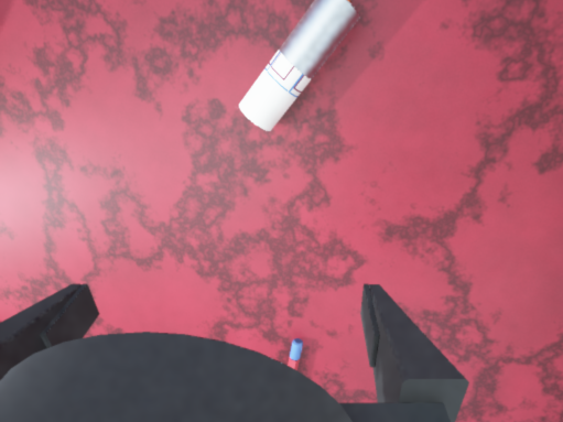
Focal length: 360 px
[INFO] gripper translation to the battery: 0.026 m to the right, then 0.073 m up, then 0.086 m forward.
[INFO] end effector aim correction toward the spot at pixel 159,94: 0.058 m to the left, then 0.050 m up.
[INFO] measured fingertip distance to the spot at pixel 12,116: 0.221 m.
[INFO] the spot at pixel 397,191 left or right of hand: Right.
